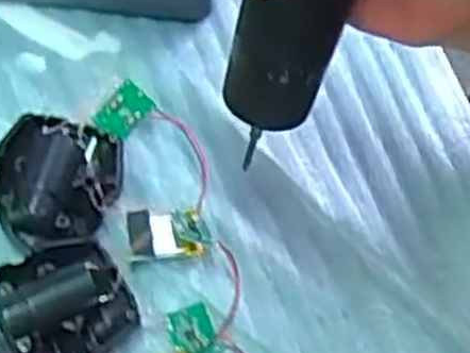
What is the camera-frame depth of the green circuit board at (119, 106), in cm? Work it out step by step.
Edges: (143, 90), (102, 133)
Physical size across the view ≈ 2.7 cm
Size in the image = √((143 − 102)² + (133 − 90)²) = 59 px
Focal length ≈ 840 px
Depth = focal length × physical size / size in the image = 840 × 2.7 / 59 = 38.4 cm
